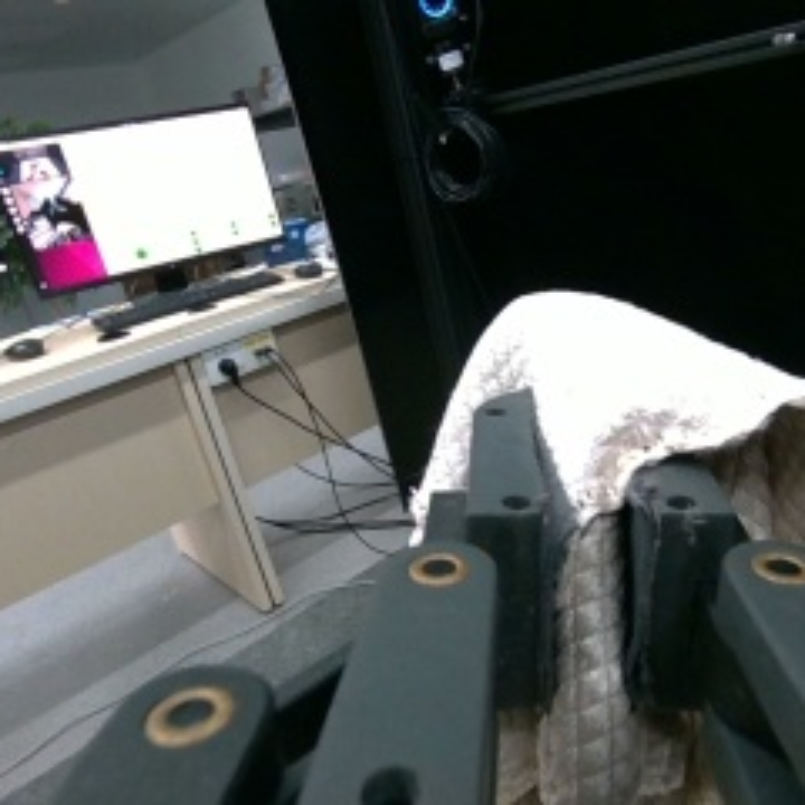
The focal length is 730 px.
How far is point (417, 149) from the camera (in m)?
1.406
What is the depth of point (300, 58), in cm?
132.0
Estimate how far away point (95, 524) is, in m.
1.511
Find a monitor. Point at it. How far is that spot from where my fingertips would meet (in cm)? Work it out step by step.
Where the fingertips would meet: at (574, 451), depth: about 11.4 cm
Monitor: at (135, 196), depth: about 177.3 cm
Ahead = object depth - fingertip depth = 177.3 - 11.4 = 165.9 cm
Right of the fingertips: about -93.0 cm
Down from the fingertips: about -51.5 cm
Total distance = sqrt(ahead^2 + right^2 + down^2) = sqrt(165.9^2 + (-93.0)^2 + (-51.5)^2) = 197.0 cm
